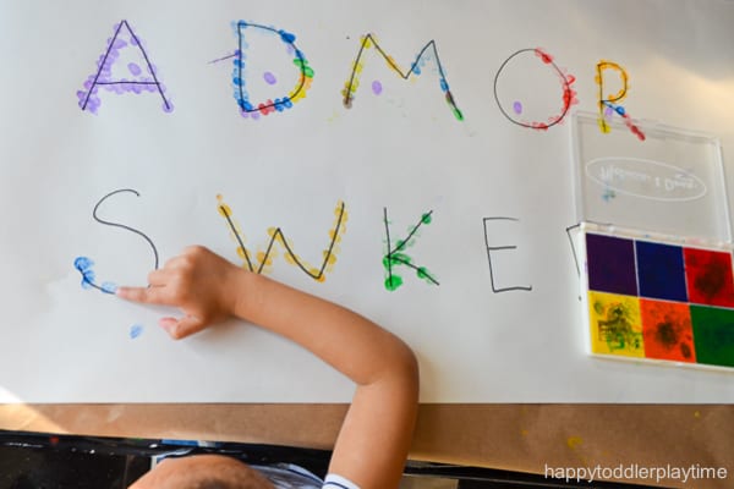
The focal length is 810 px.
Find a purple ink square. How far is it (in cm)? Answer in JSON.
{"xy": [611, 264], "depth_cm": 76.1}
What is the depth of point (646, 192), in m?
0.797
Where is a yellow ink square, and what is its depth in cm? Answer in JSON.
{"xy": [615, 324], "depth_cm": 74.5}
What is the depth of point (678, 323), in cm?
75.9
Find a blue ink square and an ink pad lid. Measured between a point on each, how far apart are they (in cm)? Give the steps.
Blue ink square: at (661, 272), depth: about 76.9 cm
Ink pad lid: at (650, 179), depth: about 80.2 cm
Difference in the image plane: about 9.1 cm
Depth difference = 80.2 - 76.9 = 3.3 cm
Distance = sqrt(difference in the image plane^2 + depth difference^2) = sqrt(9.1^2 + 3.3^2) = 9.7 cm
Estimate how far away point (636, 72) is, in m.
0.832
